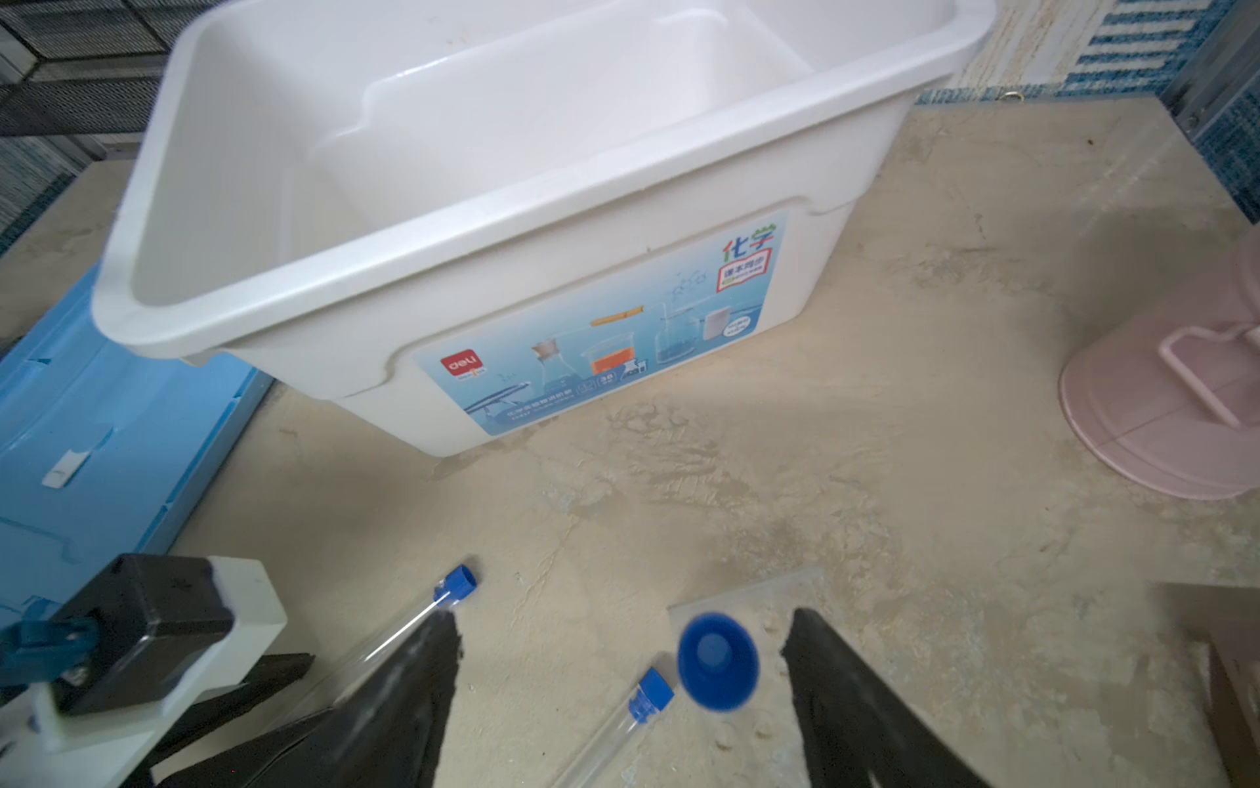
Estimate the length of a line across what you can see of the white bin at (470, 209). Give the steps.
True size ≈ 30.3 cm
Opposite edges: (114, 228), (841, 228)
Size in the image = 841 - 114 = 727 px
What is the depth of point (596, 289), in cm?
19.9
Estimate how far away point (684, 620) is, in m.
0.235
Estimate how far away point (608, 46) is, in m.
0.308
